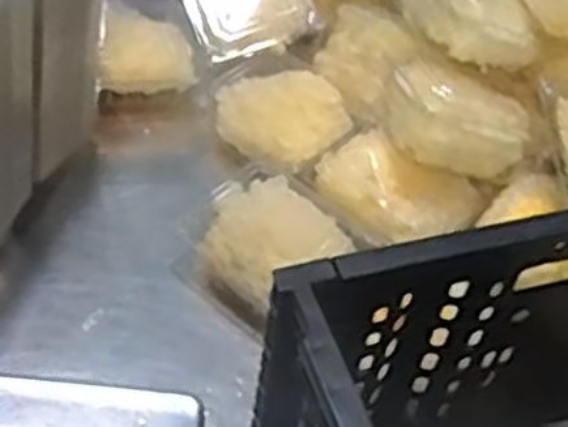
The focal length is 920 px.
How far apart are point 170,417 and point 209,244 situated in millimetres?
209

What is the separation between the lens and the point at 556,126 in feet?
2.42

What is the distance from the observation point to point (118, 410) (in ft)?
1.76

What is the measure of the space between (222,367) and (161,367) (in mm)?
47

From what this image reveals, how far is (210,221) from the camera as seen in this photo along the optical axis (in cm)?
73.2

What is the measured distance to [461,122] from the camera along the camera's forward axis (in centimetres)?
71.9

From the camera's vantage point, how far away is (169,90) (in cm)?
85.8

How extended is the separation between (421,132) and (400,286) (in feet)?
0.78

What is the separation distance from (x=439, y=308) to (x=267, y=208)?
0.734 ft

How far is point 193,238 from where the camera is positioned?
0.73 metres

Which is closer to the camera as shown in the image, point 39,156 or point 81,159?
point 39,156

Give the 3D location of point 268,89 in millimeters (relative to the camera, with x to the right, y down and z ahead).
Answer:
(-15, -113, 839)

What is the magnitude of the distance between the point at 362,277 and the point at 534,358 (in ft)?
0.68

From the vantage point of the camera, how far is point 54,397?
0.53 m

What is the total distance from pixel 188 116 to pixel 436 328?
382mm

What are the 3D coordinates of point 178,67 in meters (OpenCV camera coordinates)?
(-0.099, -0.137, 0.856)

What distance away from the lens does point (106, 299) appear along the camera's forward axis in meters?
0.72

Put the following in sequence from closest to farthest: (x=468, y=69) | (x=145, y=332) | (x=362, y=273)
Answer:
(x=362, y=273) → (x=145, y=332) → (x=468, y=69)

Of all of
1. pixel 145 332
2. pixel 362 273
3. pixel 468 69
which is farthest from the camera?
pixel 468 69

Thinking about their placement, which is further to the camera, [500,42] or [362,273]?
[500,42]

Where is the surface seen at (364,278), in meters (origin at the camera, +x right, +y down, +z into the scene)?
(0.042, 0.034, 0.489)

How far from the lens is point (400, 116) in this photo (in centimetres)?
72.9
